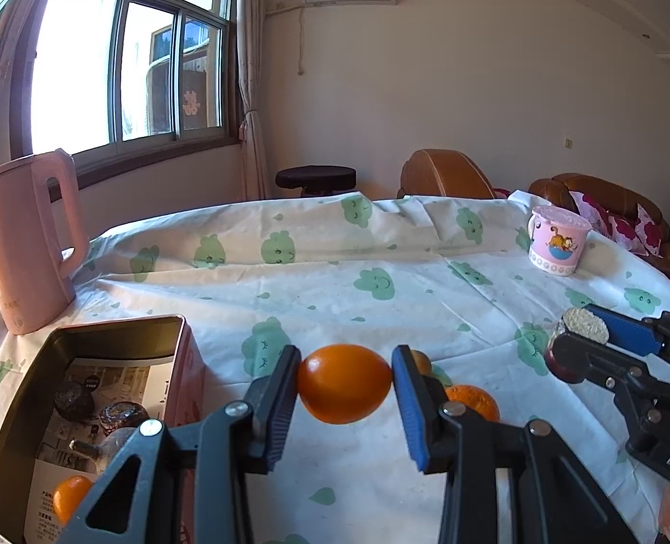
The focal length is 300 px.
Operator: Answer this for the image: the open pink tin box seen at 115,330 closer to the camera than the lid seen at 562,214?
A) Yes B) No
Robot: A
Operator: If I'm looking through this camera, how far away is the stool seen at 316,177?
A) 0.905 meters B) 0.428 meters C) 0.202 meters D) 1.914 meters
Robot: D
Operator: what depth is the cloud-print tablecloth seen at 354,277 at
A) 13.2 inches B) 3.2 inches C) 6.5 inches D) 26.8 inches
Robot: A
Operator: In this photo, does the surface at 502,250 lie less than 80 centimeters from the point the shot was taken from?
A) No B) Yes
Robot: B
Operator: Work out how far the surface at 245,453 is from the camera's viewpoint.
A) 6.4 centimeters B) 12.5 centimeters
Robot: A
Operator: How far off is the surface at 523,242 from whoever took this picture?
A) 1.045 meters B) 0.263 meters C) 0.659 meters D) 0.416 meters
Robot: D
